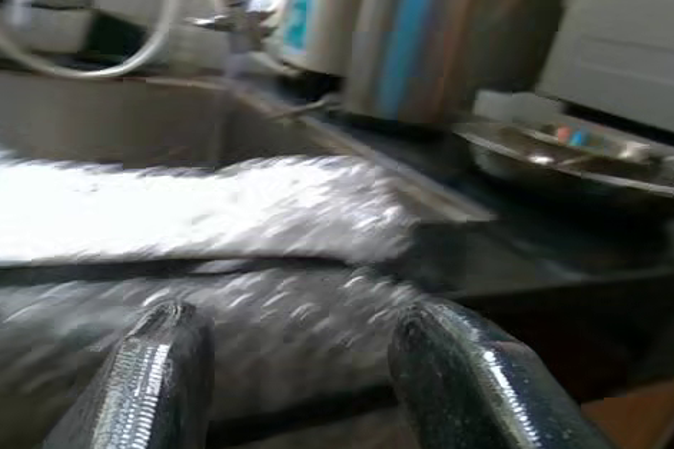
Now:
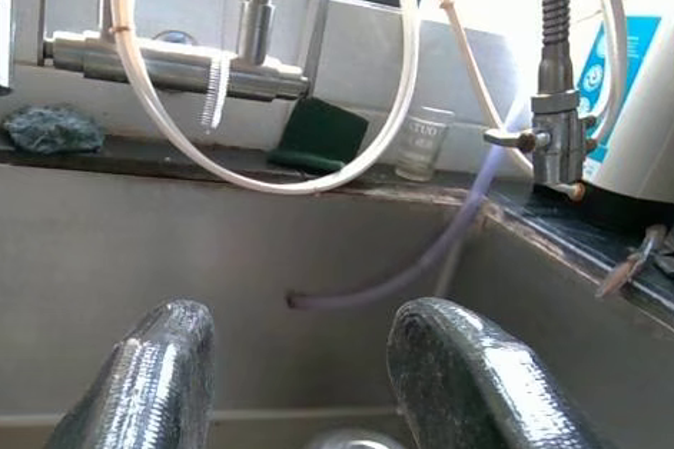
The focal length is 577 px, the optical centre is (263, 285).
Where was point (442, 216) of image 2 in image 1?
[206, 96]
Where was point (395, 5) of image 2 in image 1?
out of view
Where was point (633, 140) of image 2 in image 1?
[316, 33]
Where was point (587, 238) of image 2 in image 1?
[290, 99]
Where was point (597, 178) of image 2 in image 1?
[301, 62]
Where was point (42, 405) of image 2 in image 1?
out of view
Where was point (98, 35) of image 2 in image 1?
out of view
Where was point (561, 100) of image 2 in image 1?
out of view
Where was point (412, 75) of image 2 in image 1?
out of view
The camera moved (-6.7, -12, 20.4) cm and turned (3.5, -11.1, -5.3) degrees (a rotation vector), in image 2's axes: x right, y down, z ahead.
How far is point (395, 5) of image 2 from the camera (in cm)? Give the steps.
Same point in image 1: out of view, so can't triangulate
Estimated depth: about 46.8 cm
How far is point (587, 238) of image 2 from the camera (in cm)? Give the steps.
Same point in image 1: (290, 99)
Lens distortion: small
Corrected for the turn = (290, 99) rotated by (-3.5, 11.1, 5.3) degrees = (419, 141)
Disparity in x = 419 - 587 = -168 px
Pixels from centre = 419 - 263 = 156 px
Depth = (focal length * move right - pixels from centre * move ahead) / disparity = (577 * (-6.7) - 156 * 20.4) / (-168) = (-3865.9 - 3182.4) / (-168) = -7048.3 / (-168) = 42.0 cm
